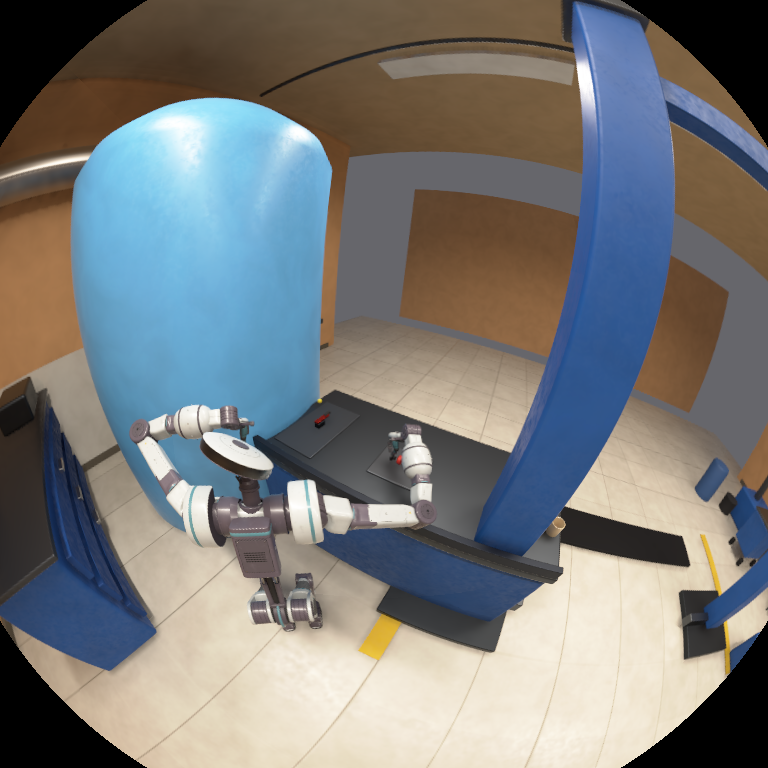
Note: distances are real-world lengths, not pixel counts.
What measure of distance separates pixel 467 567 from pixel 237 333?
169.4cm

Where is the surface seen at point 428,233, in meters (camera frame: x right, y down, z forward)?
(1.388, -4.696, 7.525)

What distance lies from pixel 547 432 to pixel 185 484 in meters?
1.285

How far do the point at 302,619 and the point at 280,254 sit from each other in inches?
68.28

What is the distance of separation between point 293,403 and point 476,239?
756.9 cm

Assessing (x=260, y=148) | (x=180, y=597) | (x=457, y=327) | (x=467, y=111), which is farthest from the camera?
(x=457, y=327)

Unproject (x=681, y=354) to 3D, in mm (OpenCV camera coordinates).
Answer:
(9271, -919, 4754)

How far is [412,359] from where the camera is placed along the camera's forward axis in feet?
18.452

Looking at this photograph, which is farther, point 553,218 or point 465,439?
point 553,218

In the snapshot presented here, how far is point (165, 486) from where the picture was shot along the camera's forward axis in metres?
0.728

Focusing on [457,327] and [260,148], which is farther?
[457,327]

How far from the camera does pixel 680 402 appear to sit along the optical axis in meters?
5.119

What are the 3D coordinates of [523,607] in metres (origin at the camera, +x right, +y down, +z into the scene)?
(1.080, 1.730, 1.402)

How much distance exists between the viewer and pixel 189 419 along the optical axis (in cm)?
88.9

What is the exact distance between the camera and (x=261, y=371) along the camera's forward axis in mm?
1451

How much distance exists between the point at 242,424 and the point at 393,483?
0.858m

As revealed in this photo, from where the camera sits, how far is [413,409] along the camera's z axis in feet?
12.759

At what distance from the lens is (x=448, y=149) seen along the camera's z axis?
364.1 centimetres

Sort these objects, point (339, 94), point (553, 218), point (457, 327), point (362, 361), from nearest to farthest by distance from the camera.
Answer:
point (339, 94)
point (362, 361)
point (553, 218)
point (457, 327)

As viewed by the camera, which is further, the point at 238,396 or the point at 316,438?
the point at 316,438

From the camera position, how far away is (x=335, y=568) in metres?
1.712

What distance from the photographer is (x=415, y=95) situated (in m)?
2.010

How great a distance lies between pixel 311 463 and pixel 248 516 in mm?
761
